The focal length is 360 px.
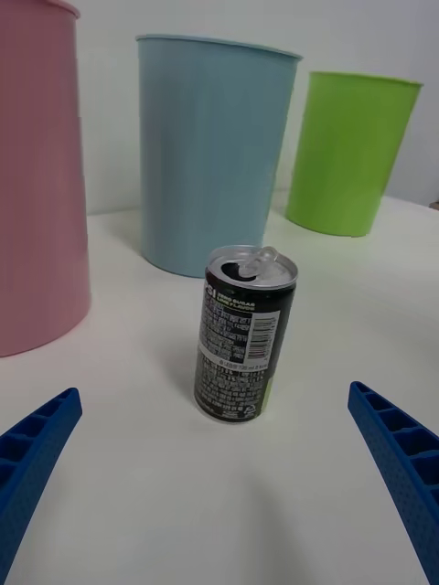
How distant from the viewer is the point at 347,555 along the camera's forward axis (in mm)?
169

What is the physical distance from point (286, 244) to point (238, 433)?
358 mm

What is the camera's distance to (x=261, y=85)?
1.032ft

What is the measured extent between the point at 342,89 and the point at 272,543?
530 millimetres

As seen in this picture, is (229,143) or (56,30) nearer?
(56,30)

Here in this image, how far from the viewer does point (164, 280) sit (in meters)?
0.399

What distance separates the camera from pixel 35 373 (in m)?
0.258

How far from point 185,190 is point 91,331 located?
0.164 m

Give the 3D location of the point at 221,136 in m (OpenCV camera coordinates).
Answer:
(0.003, -0.145, 0.330)

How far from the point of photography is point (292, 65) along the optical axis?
0.328m

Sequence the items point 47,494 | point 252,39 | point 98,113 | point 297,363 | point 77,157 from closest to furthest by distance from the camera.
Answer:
point 47,494 < point 77,157 < point 297,363 < point 98,113 < point 252,39

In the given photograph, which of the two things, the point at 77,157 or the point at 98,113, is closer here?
the point at 77,157

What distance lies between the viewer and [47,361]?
0.886ft

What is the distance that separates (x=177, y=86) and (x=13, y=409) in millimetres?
287

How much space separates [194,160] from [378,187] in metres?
0.345

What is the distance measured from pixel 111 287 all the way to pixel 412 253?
0.447m

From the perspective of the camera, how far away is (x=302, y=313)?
365 mm

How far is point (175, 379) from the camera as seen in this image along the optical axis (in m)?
0.265

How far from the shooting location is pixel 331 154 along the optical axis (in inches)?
20.98

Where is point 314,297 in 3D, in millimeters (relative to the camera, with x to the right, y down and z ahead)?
(106, 3, 398)

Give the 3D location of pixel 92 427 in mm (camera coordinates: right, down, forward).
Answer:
(-78, 83, 222)

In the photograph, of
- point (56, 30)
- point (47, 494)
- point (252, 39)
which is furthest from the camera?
point (252, 39)

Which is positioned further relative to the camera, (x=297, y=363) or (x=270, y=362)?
(x=297, y=363)
